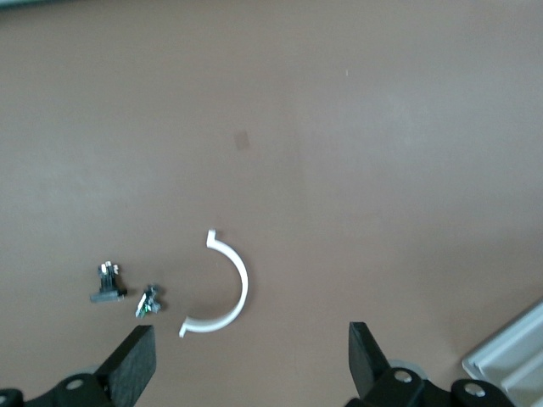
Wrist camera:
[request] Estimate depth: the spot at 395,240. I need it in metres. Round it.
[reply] 0.58
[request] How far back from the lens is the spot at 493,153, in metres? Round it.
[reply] 0.57
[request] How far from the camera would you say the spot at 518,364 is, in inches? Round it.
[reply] 22
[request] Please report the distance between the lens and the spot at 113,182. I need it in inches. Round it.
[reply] 23
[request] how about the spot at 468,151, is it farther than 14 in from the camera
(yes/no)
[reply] Yes.
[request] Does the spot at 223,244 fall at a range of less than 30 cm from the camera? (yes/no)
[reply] No.
